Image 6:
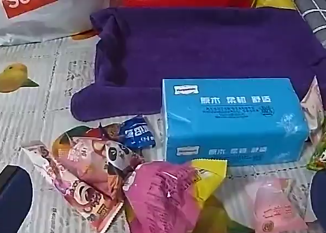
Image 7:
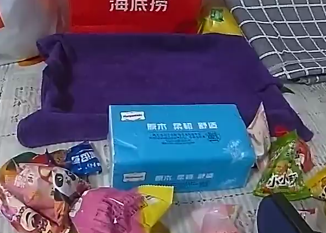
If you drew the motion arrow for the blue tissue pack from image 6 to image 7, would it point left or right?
left

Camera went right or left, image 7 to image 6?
left

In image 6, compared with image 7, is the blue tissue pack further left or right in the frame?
right

